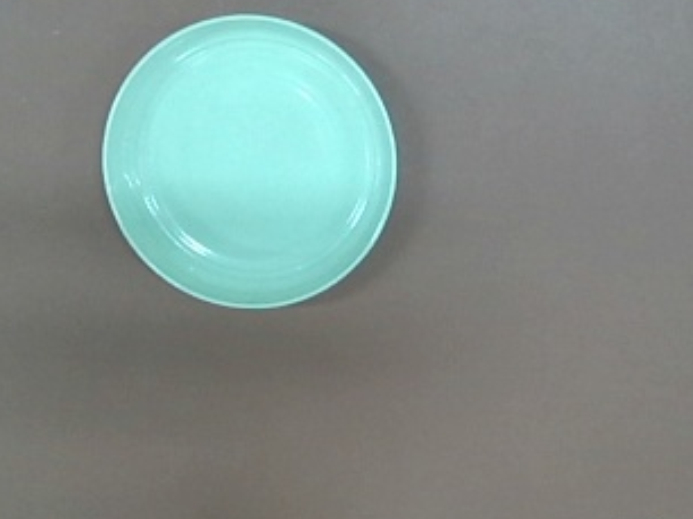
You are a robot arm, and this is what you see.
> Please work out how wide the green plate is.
199 mm
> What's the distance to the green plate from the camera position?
611 mm
